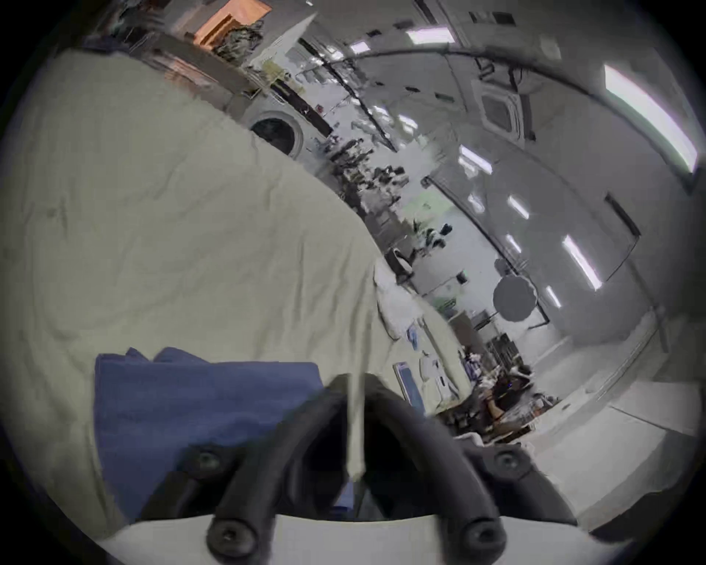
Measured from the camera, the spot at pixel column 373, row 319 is 55.6 cm away.
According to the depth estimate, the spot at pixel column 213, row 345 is 18.4 cm from the camera.
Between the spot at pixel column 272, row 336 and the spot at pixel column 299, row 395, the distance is 8.7 cm.
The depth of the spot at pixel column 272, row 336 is 26.5 cm.
